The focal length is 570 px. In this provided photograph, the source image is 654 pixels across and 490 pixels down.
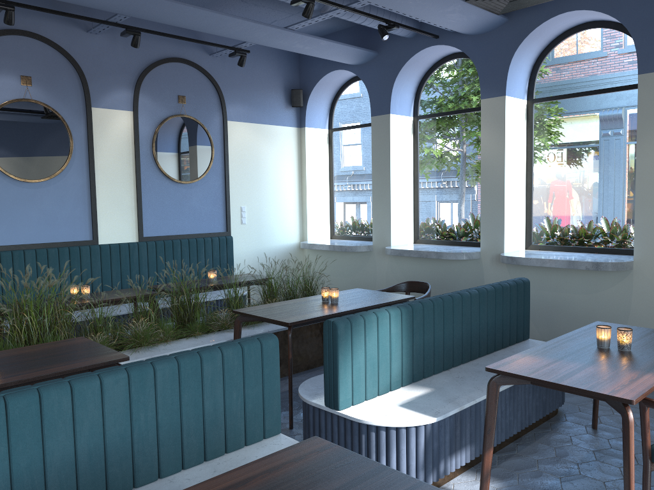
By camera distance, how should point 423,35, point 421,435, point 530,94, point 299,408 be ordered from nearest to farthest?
point 421,435
point 299,408
point 530,94
point 423,35

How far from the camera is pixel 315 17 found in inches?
230

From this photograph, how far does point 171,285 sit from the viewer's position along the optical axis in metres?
4.92

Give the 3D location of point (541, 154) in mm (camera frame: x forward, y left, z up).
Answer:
(6284, -2385, 1010)

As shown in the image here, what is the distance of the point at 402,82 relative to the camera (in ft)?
23.5

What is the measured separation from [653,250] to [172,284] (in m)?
4.27

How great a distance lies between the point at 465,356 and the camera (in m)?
3.95

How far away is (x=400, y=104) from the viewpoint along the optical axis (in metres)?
7.28

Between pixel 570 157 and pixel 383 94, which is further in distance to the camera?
pixel 383 94

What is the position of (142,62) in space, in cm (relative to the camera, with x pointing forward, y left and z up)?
(667, 218, 215)

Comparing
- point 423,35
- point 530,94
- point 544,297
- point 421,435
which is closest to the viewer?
point 421,435

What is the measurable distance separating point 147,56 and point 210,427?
5424 millimetres

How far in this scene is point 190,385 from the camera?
8.03 feet

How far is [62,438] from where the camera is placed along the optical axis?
209cm

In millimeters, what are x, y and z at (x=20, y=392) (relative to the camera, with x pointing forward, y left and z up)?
(2007, 1088, -522)

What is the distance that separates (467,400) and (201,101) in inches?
213

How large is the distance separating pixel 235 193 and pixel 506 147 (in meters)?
3.55

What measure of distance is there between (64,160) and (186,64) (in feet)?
6.46

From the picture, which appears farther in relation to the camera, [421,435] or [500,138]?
[500,138]

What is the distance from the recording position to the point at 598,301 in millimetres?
5465

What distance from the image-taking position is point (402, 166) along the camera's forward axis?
24.2ft

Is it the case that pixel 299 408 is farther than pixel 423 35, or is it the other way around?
pixel 423 35

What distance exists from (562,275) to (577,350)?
2776 mm
